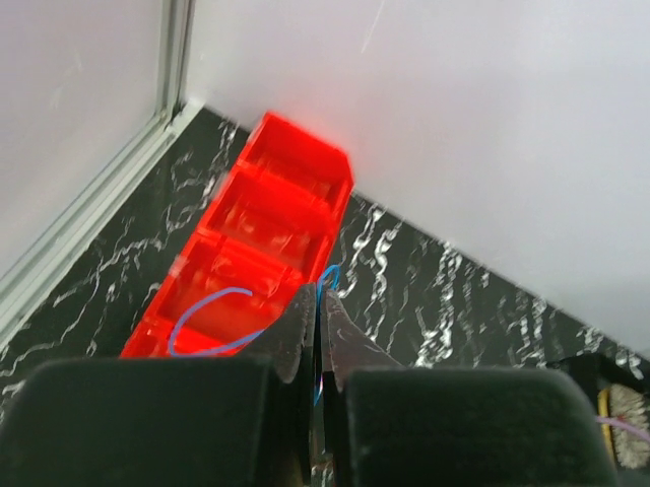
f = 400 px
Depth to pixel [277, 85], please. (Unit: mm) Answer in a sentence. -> Along the camera's viewing axis, pixel [277, 85] is 577 millimeters out.
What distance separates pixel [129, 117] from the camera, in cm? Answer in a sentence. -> Pixel [129, 117] has a depth from the camera of 57.0 centimeters.
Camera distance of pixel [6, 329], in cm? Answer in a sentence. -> Pixel [6, 329] has a depth from the camera of 41.9 centimeters.
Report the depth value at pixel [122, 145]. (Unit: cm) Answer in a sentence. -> The range from the camera to pixel [122, 145] is 59.4 centimeters.
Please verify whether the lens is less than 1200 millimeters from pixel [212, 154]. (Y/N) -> Y
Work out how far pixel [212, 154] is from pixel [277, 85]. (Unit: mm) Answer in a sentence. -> Measured in 3D, the distance from pixel [212, 154] to pixel [277, 85] is 147 millimeters.
